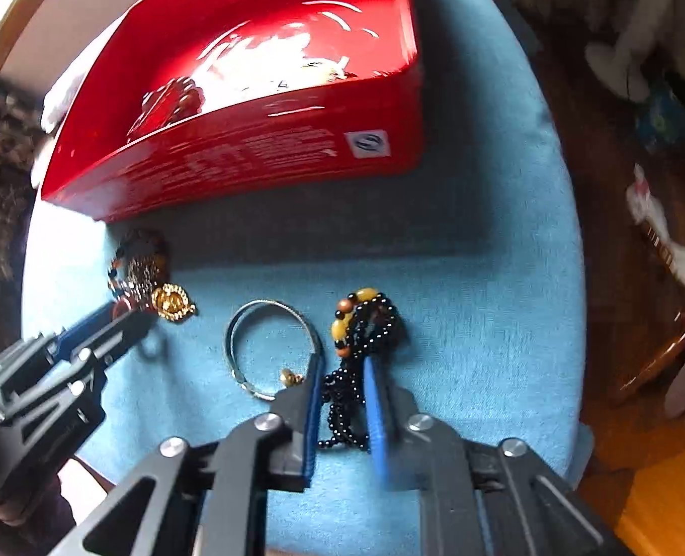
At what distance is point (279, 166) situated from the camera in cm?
13.3

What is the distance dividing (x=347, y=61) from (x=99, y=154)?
0.210 meters

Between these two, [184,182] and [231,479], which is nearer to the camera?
[231,479]

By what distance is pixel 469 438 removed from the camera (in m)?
0.116

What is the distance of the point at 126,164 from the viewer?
0.114m

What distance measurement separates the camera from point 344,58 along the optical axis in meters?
0.159

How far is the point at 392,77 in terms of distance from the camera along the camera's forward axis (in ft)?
0.252

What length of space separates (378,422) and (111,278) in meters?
0.203

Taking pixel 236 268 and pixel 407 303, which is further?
pixel 236 268

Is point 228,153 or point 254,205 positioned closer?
point 228,153

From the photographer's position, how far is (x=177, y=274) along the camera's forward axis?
0.167 metres

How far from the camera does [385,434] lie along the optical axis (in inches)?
2.70

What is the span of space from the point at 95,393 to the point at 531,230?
0.682 ft

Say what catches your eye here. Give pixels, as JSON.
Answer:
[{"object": "black bead strand", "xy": [343, 397]}]

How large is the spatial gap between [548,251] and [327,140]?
108 mm

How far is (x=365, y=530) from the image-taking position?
118mm

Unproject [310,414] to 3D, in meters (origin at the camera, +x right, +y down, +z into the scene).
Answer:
(-0.009, 0.037, 0.078)

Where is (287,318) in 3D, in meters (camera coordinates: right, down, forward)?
(-0.026, 0.019, 0.145)
